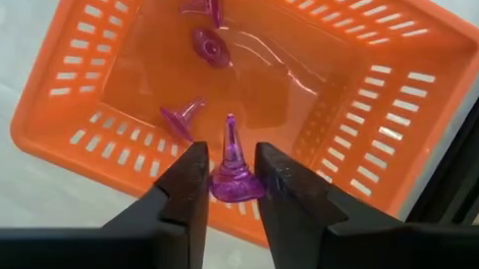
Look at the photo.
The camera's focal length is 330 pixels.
Is the claim 'the orange basket at pixel (67, 76) is not on the left side of the photo' correct?

No.

If the orange basket at pixel (67, 76) were pushed to the right in the image, would it end up nearer the photo's centre?

Yes.

